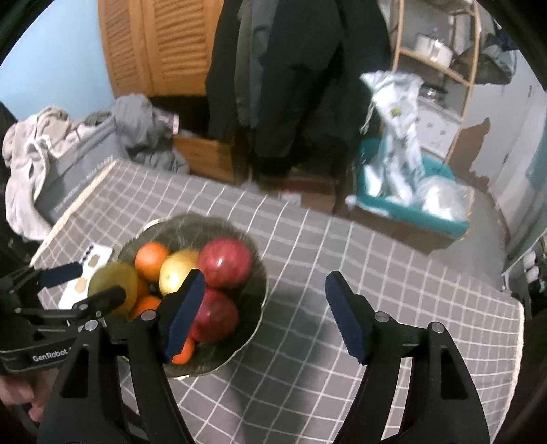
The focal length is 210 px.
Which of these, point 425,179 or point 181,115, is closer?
point 425,179

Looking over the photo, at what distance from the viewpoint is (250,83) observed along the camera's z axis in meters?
0.453

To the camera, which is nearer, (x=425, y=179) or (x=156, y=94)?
(x=425, y=179)

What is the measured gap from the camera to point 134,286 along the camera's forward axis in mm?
221

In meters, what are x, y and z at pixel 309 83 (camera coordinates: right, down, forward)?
(0.105, -0.322, 0.410)

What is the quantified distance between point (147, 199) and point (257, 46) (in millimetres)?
441

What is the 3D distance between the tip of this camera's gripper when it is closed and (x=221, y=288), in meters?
0.133

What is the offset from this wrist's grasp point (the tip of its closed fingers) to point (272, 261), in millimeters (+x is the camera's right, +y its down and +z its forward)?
(11, 25, 184)

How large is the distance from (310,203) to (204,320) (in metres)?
0.565

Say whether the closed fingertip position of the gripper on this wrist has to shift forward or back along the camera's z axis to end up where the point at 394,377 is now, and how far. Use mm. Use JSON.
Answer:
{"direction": "back", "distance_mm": 87}

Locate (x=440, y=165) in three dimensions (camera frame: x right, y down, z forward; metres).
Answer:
(0.602, -0.191, 0.517)

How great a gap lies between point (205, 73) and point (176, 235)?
1.898ft

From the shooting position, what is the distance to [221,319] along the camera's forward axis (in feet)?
0.687

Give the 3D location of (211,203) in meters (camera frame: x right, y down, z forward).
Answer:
(-0.098, -0.032, 0.375)

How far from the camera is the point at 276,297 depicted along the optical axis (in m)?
0.267

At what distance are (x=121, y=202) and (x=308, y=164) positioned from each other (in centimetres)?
71.5

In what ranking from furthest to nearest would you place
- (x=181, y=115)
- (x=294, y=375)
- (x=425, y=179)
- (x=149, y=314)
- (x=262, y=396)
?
(x=181, y=115)
(x=425, y=179)
(x=294, y=375)
(x=262, y=396)
(x=149, y=314)

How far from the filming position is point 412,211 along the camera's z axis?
0.405m

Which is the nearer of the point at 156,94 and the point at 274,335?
the point at 274,335

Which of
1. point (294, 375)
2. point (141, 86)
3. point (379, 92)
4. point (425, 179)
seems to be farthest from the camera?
point (141, 86)

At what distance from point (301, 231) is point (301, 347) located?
17.9 centimetres

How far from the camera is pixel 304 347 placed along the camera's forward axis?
219mm

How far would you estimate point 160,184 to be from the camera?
1.346 feet

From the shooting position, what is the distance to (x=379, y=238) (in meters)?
0.315

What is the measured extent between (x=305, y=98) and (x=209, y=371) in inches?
22.34

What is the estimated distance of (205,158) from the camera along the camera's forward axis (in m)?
0.865

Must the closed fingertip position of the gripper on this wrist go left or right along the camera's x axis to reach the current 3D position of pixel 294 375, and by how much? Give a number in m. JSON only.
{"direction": "right", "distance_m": 0.034}
